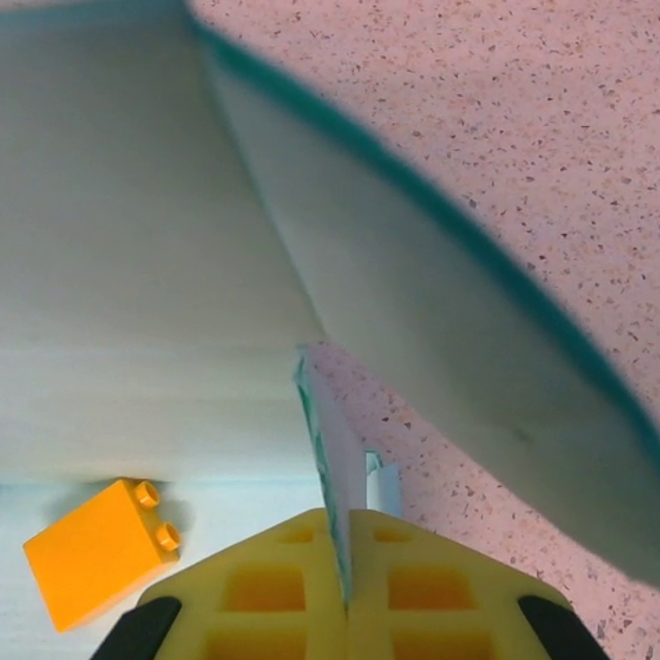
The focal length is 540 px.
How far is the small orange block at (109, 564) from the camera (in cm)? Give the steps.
Real span ≈ 3.1 cm
Edges: (74, 511), (128, 593)
Span in pixels = √((128 - 74)² + (593 - 511)²) = 98 px
Distance from the camera = focal length · real span / span in pixels = 540 · 3.1 / 98 = 17.1 cm
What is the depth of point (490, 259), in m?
0.222
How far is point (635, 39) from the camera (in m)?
0.255
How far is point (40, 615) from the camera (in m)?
0.184
